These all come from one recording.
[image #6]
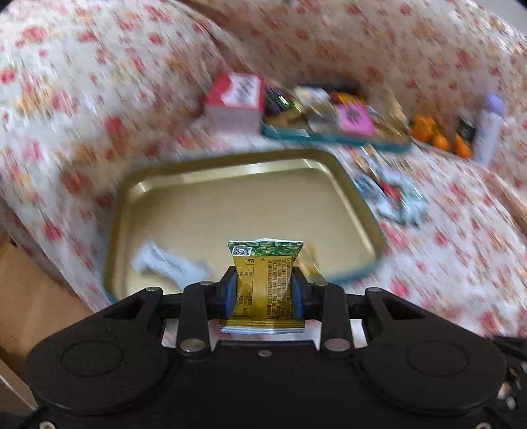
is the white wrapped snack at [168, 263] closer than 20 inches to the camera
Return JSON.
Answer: {"value": true}
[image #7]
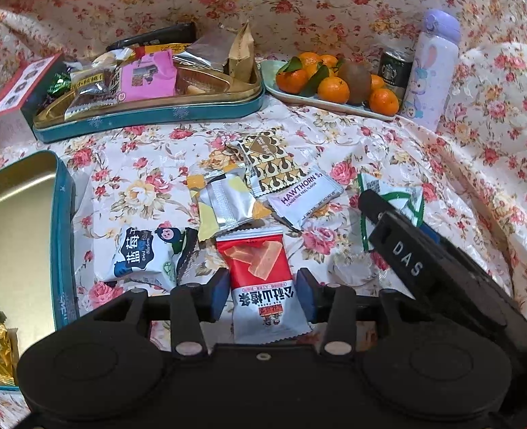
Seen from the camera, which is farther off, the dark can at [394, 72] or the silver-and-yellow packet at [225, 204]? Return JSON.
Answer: {"value": "dark can"}
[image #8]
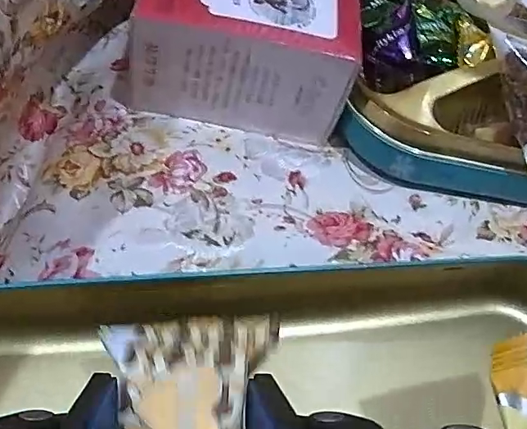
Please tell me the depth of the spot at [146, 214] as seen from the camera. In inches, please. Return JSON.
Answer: {"value_in": 10.1}
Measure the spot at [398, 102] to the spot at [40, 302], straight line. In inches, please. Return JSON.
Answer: {"value_in": 7.0}
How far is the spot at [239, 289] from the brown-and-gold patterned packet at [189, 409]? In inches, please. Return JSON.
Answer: {"value_in": 1.8}
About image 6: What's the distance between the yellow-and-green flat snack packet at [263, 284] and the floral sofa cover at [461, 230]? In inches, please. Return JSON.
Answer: {"value_in": 14.3}
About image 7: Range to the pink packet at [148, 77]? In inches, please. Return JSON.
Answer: {"value_in": 9.2}
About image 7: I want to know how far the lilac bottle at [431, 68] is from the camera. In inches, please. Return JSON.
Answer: {"value_in": 9.7}
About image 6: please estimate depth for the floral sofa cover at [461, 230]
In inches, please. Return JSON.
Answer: {"value_in": 12.2}
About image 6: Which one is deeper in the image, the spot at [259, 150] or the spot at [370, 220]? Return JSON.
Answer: {"value": "spot at [259, 150]"}
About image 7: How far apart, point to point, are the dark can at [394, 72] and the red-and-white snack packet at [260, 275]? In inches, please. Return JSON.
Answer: {"value_in": 14.0}
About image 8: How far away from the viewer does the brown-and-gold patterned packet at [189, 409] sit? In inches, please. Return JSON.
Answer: {"value_in": 8.2}
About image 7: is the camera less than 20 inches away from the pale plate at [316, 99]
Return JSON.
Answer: {"value": true}
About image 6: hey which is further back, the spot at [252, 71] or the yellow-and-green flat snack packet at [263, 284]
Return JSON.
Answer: {"value": "spot at [252, 71]"}
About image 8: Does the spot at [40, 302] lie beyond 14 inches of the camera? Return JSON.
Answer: {"value": false}
